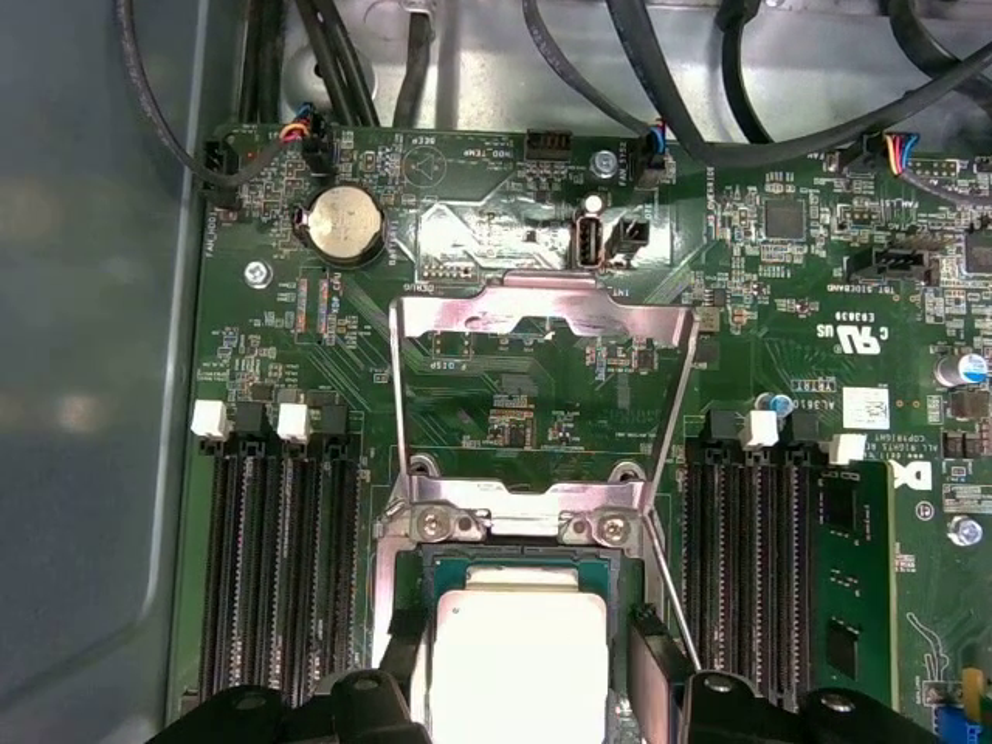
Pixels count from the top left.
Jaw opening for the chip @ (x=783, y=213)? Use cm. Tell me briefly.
The chip @ (x=783, y=213) has a width of 1.1 cm.
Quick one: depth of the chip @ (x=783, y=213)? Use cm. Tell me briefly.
From the lens, the chip @ (x=783, y=213) is about 17.3 cm away.
